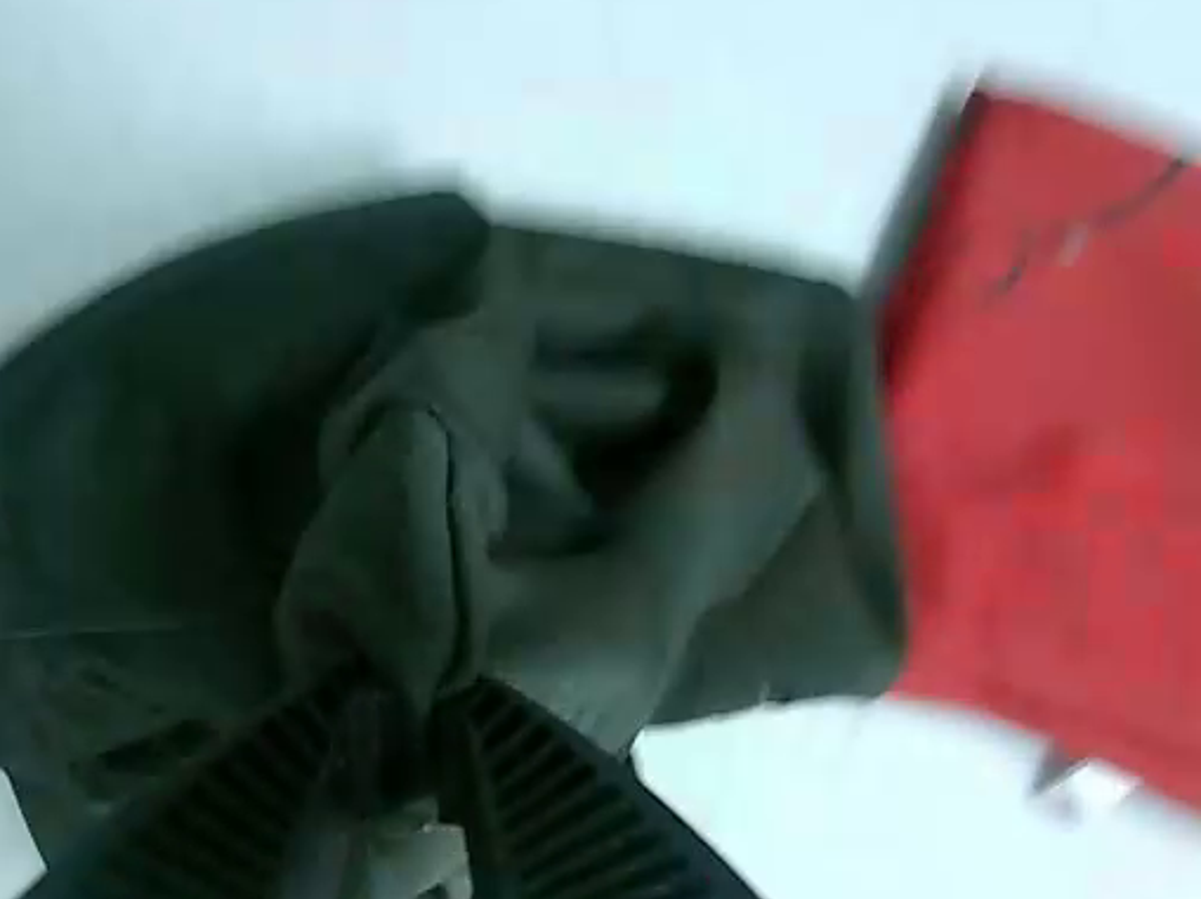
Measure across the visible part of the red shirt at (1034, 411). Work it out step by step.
Actual span: about 14.4 cm
Opposite edges: (1034, 97), (1034, 730)
Span in the image = 730 - 97 = 633 px
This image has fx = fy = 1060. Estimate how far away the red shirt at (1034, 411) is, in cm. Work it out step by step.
Distance from the camera = focal length * actual span / span in the image = 1060 * 14.4 / 633 = 24.1 cm
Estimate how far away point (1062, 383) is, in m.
0.23
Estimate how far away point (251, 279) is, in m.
0.21
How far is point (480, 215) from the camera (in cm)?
21.9
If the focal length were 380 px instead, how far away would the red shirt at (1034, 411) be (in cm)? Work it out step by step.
Distance from the camera = focal length * actual span / span in the image = 380 * 14.4 / 633 = 8.6 cm
